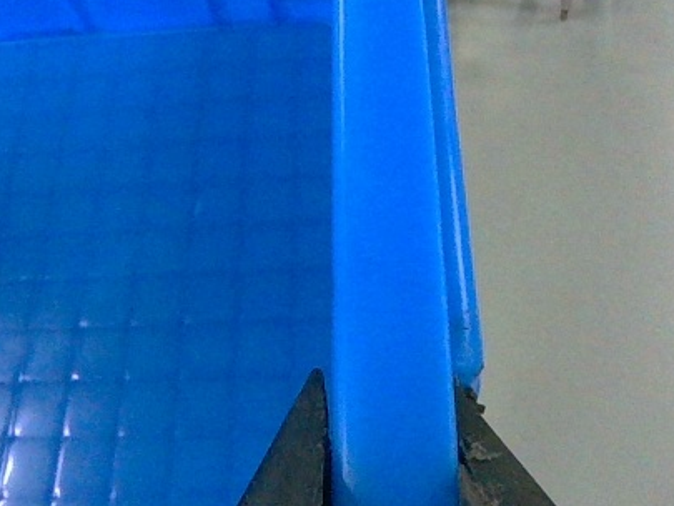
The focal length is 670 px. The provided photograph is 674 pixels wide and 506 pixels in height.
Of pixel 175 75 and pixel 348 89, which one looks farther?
pixel 175 75

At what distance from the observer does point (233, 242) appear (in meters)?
0.276

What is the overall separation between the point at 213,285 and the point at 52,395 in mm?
74

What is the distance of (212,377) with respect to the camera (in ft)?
0.831

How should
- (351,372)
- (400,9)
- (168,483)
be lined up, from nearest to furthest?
(351,372), (400,9), (168,483)

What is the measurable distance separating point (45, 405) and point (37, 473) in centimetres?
2.5

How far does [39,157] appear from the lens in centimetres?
29.7

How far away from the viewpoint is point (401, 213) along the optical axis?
0.095m

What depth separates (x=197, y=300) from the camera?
0.875 feet

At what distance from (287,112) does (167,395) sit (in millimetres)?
131

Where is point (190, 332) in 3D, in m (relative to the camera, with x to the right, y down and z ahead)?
(-0.057, 0.031, 0.262)

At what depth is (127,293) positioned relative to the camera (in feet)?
0.884

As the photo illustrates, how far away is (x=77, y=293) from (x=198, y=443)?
0.081m

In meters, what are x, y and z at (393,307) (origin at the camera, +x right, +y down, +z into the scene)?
(0.007, 0.007, 0.089)

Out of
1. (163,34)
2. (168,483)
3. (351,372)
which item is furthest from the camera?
(163,34)

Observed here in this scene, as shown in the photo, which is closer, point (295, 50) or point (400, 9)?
point (400, 9)

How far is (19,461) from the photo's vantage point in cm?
24.6

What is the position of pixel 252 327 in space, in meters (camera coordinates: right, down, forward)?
(-0.033, 0.029, 0.260)

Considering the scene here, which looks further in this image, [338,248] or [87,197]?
[87,197]

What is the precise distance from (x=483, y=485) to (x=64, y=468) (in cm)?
20.8

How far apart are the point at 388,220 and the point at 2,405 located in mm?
220

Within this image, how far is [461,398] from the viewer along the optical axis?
0.094 m

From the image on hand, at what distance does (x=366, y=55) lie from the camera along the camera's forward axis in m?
0.108
